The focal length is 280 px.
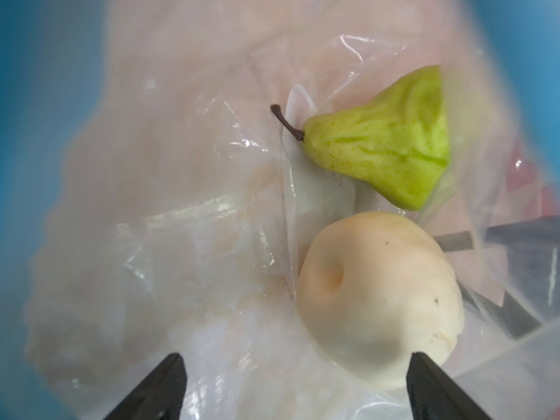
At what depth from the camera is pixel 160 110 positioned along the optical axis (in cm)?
11.5

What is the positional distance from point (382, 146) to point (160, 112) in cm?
9.5

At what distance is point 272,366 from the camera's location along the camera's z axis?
14.2cm

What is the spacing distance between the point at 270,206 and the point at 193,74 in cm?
6.4

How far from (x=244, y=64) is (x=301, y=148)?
48 millimetres

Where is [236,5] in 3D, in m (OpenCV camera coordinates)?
(-0.020, -0.090, 0.133)

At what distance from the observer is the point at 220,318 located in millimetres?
128

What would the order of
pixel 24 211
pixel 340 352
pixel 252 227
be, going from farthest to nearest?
pixel 252 227 → pixel 340 352 → pixel 24 211

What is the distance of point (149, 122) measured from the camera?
0.372 ft

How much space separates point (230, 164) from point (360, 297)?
0.08 metres

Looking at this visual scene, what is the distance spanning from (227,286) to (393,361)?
0.07 m

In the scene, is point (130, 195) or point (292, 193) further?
point (292, 193)

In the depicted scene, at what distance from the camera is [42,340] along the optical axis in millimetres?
96

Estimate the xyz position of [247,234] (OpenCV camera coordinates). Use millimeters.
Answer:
(-15, 11, 136)

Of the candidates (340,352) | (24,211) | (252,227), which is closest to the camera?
(24,211)

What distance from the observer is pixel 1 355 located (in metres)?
0.09

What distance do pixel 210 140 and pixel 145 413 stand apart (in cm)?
9.3

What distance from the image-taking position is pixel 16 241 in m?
0.09

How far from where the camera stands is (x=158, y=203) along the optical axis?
11.5cm

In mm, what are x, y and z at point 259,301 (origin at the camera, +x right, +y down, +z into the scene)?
(-10, 41, 139)

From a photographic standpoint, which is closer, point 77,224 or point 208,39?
point 77,224

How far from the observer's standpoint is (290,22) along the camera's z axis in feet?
0.49

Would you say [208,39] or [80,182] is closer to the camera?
[80,182]
